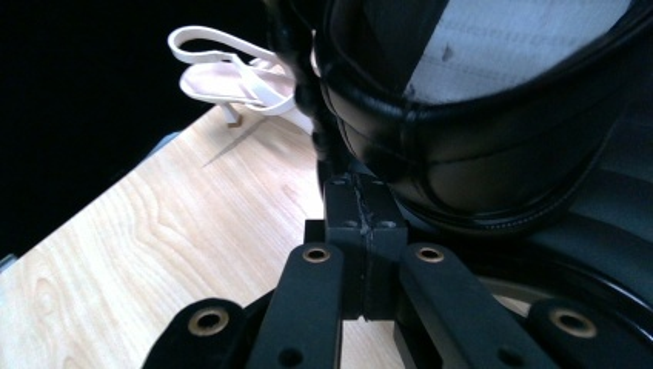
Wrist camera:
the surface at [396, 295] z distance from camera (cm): 8.4
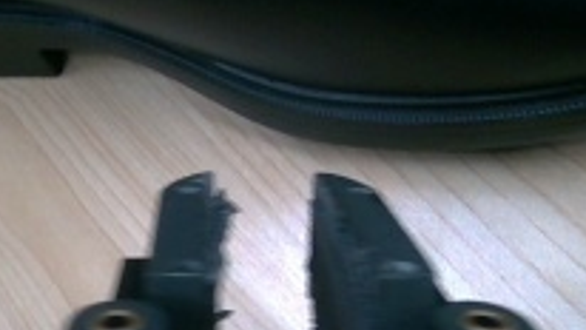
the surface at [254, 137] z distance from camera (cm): 18.1
